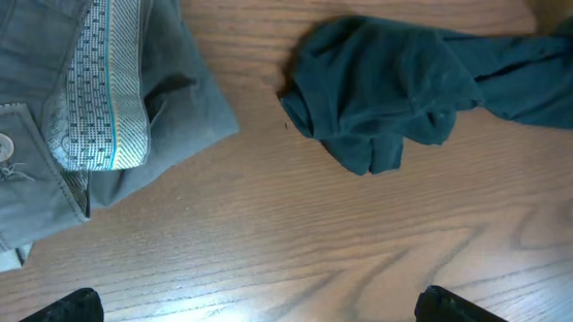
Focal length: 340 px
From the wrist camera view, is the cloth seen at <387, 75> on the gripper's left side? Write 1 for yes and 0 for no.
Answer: 0
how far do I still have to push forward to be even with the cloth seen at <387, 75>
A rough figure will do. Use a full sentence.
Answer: The fingertips would come level with the cloth seen at <387, 75> after a forward move of 23 cm.
